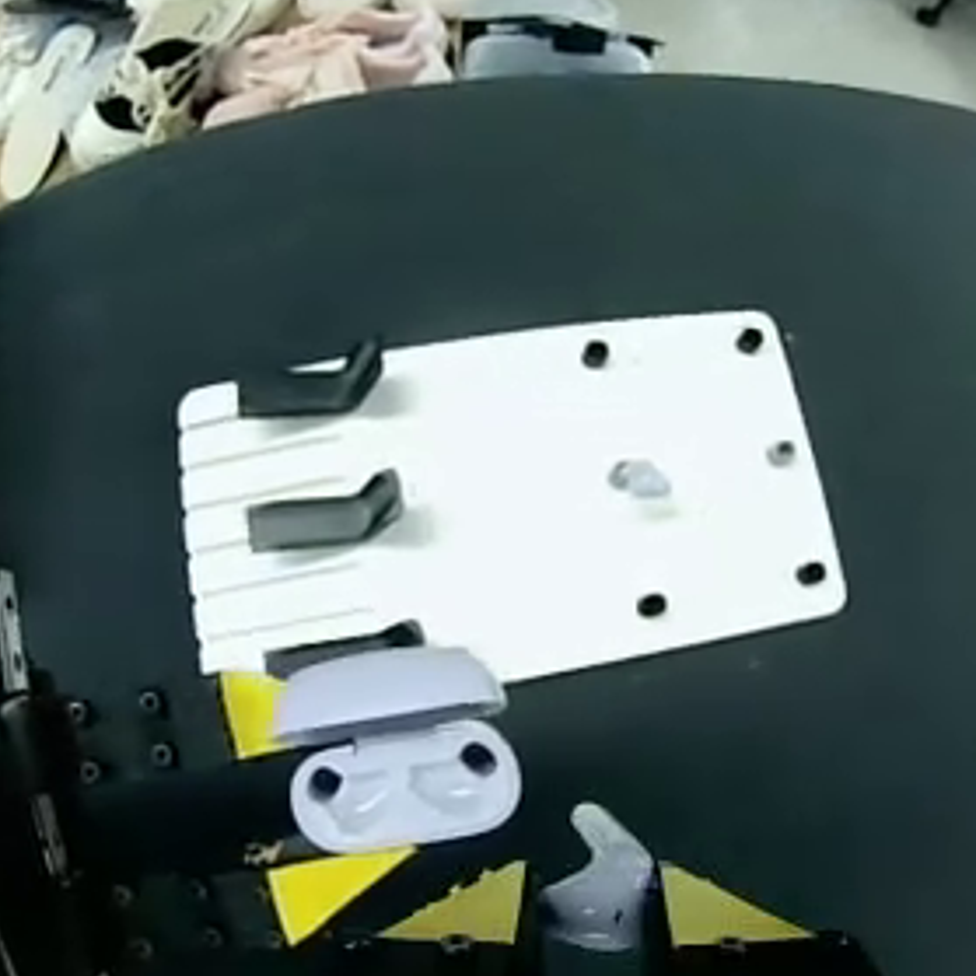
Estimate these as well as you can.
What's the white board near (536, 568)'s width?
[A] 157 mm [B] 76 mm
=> [A]
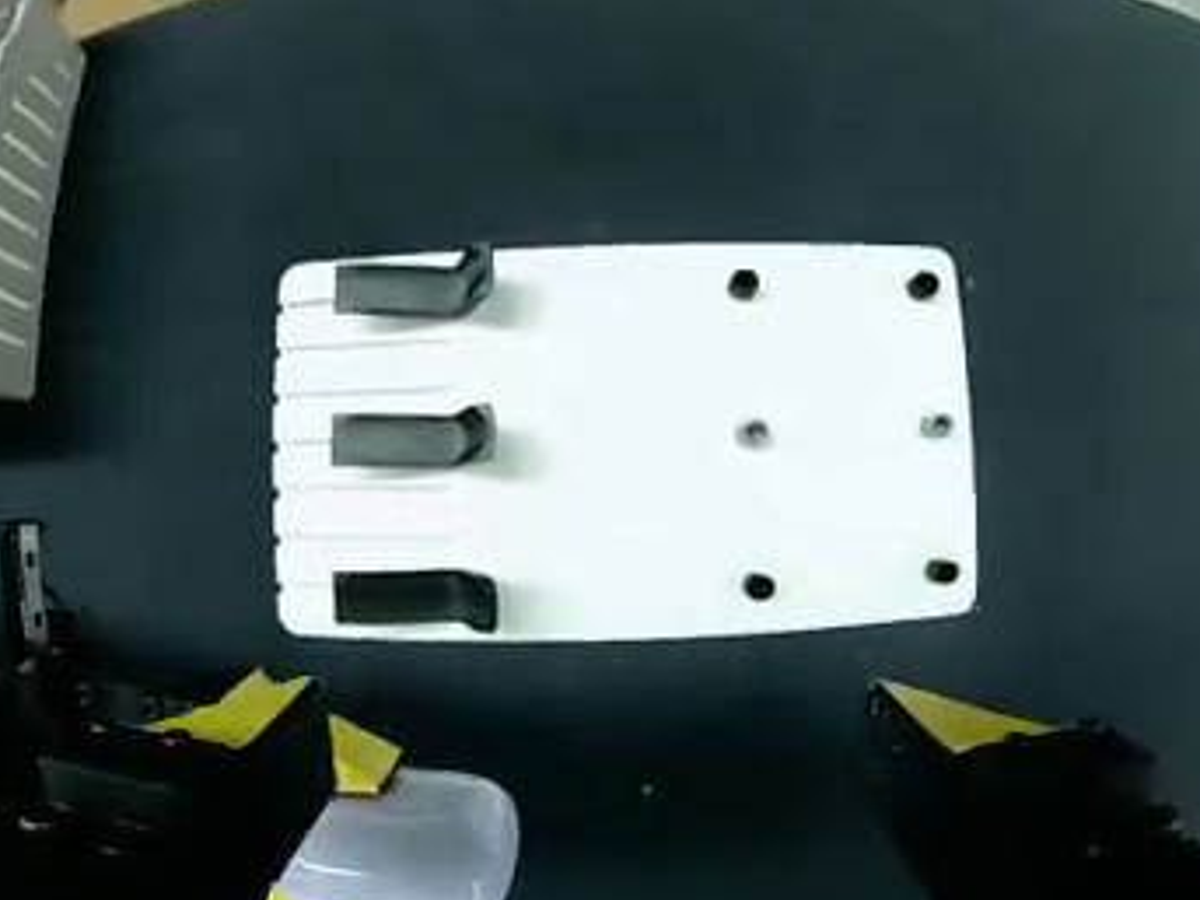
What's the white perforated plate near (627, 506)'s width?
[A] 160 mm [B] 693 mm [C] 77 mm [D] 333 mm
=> [A]
